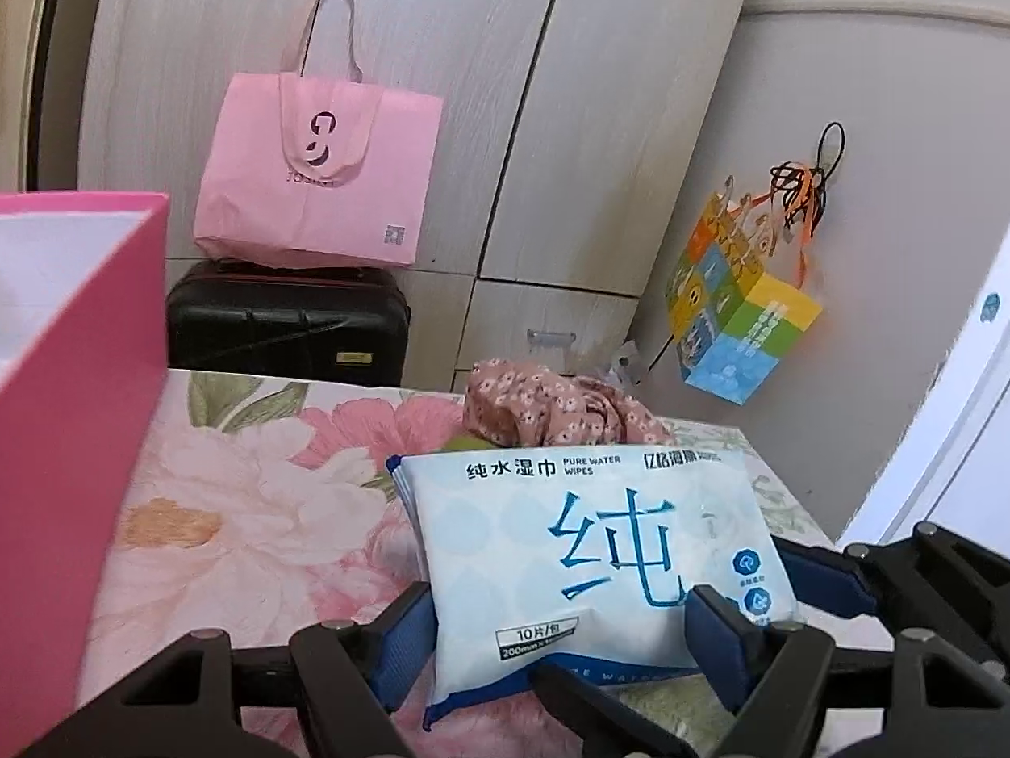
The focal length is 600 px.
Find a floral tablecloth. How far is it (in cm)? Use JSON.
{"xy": [244, 508], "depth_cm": 24.2}
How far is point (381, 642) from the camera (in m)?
0.108
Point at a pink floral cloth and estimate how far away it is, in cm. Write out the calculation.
Location: (551, 409)
Edges: (464, 404), (642, 404)
Apparent size = 642 − 464 = 178 px
True size ≈ 8.3 cm
Distance from the camera = focal length × true size / apparent size = 600 × 8.3 / 178 = 28.0 cm
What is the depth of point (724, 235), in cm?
78.1
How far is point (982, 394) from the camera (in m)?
0.590
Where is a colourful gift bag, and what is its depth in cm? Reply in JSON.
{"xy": [744, 320], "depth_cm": 71.9}
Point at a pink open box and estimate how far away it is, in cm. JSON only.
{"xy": [43, 441], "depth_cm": 13.0}
